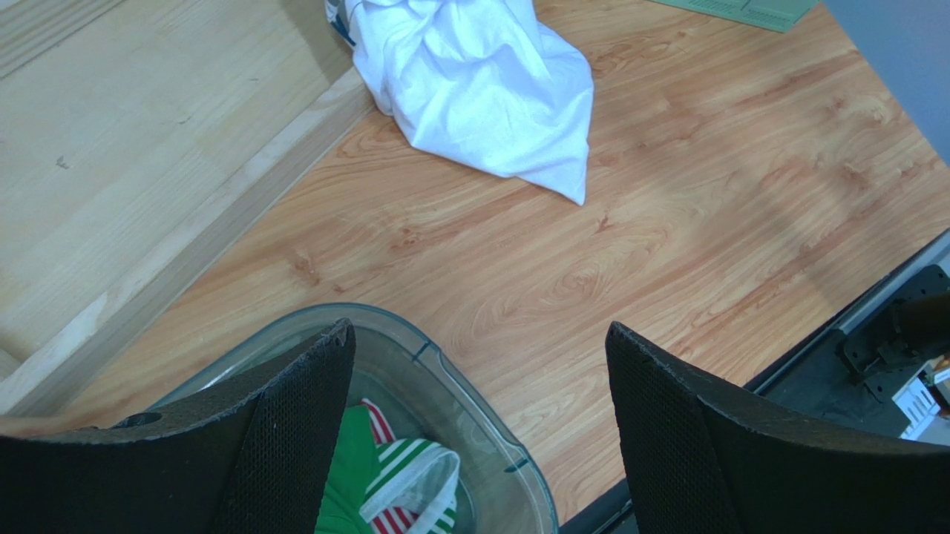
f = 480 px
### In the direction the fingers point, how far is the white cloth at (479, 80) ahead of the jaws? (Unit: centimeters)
Approximately 33.2 cm.

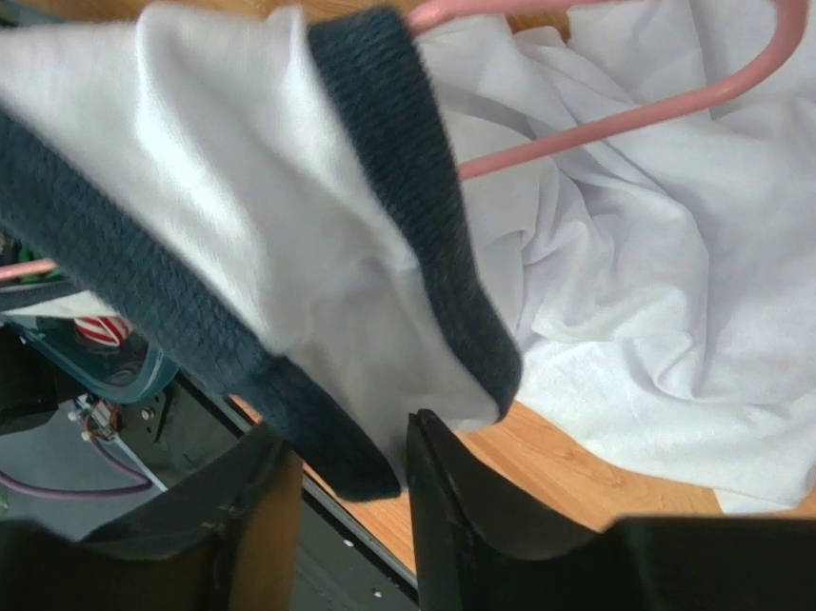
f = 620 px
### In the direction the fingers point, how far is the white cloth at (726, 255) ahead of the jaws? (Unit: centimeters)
Approximately 10.4 cm.

